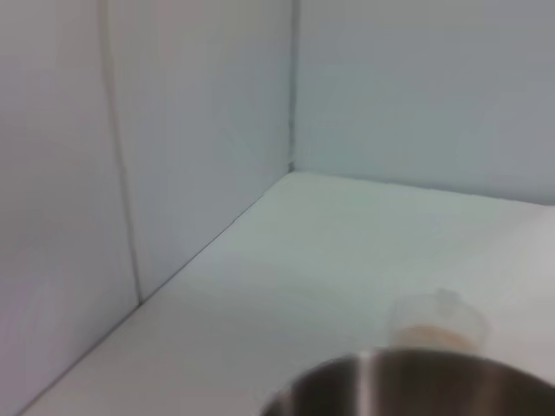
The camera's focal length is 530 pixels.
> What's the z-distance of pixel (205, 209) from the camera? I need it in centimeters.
about 64.0 centimeters
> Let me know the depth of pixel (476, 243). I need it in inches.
about 25.5 inches
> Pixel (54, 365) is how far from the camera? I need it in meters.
about 0.453 meters
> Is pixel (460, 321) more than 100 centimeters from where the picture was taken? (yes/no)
no
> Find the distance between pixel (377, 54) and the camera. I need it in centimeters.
about 74.7 centimeters
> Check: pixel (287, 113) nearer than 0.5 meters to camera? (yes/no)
no
